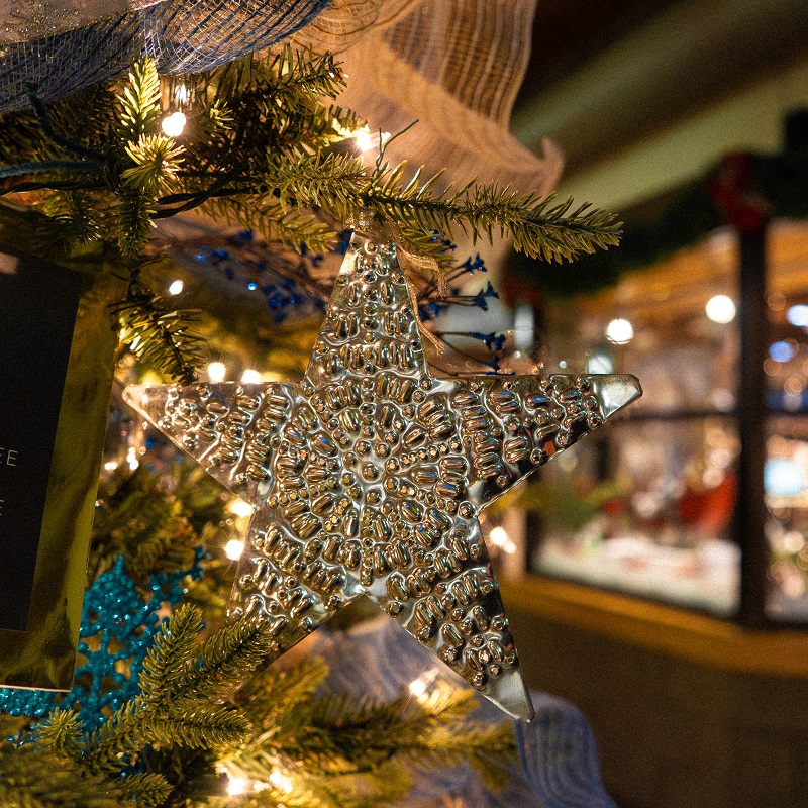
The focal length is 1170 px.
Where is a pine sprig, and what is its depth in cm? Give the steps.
Position in the image: (183, 691)
Edges: (90, 770), (266, 622)
Size in pixels = √((266 − 90)² + (770 − 622)²) = 230 px
Real size ≈ 8.1 cm
Distance = focal length × real size / size in pixels = 1170 × 8.1 / 230 = 41.2 cm
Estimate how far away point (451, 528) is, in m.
0.460
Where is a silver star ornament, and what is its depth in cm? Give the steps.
Position in the image: (379, 474)
Edges: (128, 389), (532, 708)
Size in pixels = √((532 − 128)² + (708 − 389)²) = 515 px
Real size ≈ 20.4 cm
Distance = focal length × real size / size in pixels = 1170 × 20.4 / 515 = 46.3 cm
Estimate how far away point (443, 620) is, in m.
0.453
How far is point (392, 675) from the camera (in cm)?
60.8
